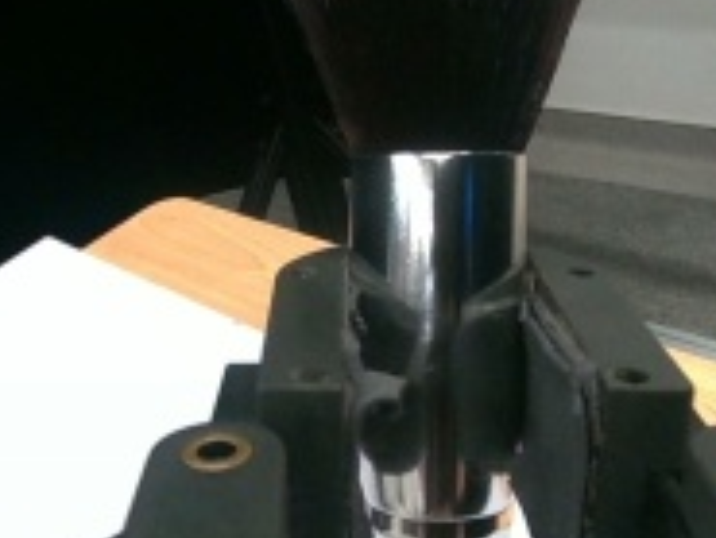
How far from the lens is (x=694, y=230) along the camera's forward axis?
4.812 ft

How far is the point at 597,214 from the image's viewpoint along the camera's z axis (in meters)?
1.566

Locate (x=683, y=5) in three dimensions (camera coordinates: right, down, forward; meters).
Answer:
(0.586, -0.474, 1.522)

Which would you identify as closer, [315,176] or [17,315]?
[17,315]

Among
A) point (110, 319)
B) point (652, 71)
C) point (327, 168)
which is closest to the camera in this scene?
point (110, 319)

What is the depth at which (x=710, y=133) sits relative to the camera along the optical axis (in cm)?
160.7

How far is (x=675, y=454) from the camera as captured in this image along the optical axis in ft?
0.243

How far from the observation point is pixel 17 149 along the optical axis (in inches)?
42.06

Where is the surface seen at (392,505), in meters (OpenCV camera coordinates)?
(0.004, 0.025, 0.090)

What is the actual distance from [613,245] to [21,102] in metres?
0.986

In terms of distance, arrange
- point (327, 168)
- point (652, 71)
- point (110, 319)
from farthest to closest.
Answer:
point (652, 71) > point (327, 168) > point (110, 319)

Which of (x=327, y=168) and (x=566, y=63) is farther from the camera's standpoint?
(x=566, y=63)

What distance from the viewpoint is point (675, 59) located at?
5.205ft

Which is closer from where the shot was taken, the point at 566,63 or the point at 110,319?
the point at 110,319

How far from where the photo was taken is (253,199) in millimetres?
1464

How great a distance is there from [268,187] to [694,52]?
82.1 cm

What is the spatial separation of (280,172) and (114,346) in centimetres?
109.2

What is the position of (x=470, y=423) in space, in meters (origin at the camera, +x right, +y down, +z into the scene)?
(0.012, 0.016, 0.088)

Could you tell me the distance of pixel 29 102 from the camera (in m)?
1.068

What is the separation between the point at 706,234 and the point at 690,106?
0.993ft

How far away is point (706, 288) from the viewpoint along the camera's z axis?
133.9 cm

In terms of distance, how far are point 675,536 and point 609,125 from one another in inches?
69.56
